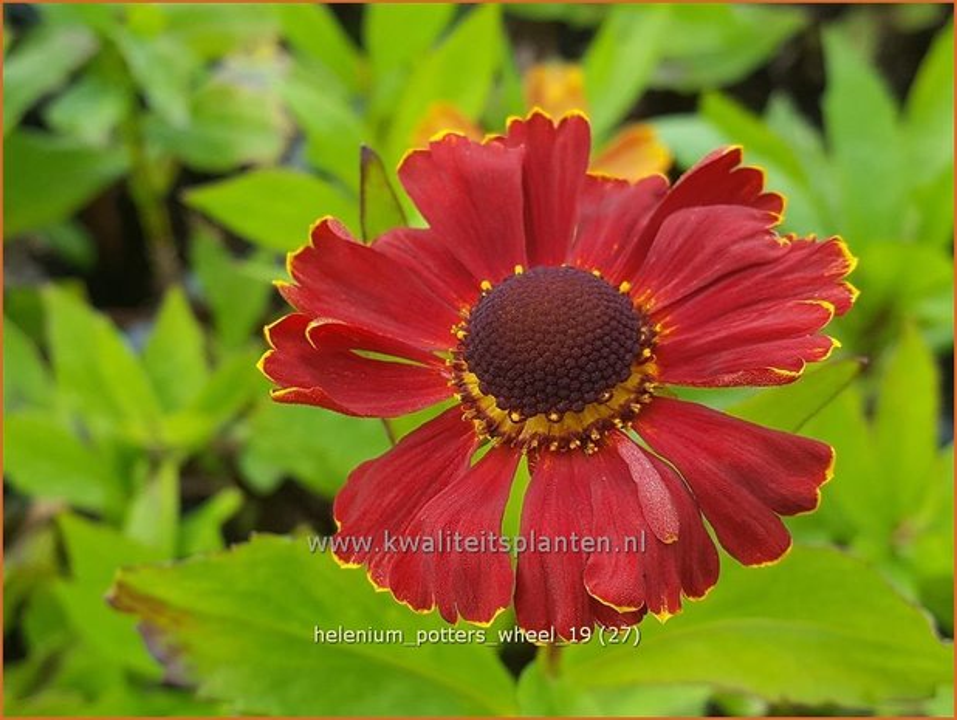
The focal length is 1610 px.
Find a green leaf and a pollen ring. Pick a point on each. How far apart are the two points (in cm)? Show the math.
Green leaf: at (279, 626), depth ≈ 16.8 cm
Pollen ring: at (553, 360), depth ≈ 14.4 cm
Gap across the image ≈ 3.9 cm
Depth gap = 16.8 - 14.4 = 2.4 cm
Distance = √(gap across the image² + depth gap²) = √(3.9² + 2.4²) = 4.6 cm
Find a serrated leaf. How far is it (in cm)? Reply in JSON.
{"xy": [784, 637], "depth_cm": 17.2}
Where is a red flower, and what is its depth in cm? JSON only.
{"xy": [564, 373], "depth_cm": 14.4}
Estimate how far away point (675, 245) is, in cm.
14.9
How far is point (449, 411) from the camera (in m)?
0.149
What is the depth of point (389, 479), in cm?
14.4
